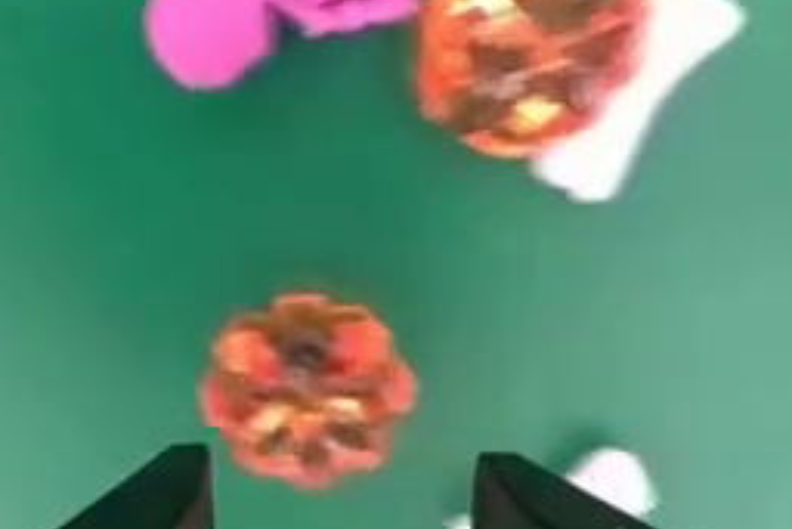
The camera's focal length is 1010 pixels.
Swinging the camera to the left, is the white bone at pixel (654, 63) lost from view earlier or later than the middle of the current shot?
earlier
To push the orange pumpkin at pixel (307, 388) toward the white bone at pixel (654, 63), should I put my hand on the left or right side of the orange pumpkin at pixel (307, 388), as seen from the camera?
left
